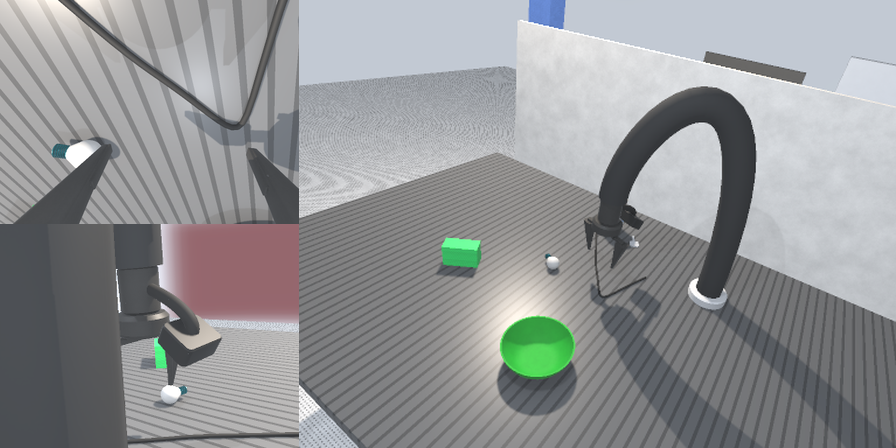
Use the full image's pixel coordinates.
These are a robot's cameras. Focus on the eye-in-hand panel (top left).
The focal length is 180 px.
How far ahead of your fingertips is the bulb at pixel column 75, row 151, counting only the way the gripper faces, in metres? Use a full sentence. Projected onto the approach axis, the distance from the fingertips to the bulb at pixel column 75, row 151 comes to 0.045 metres.
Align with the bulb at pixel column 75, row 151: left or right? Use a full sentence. In this image, the bulb at pixel column 75, row 151 sits on the gripper's left.
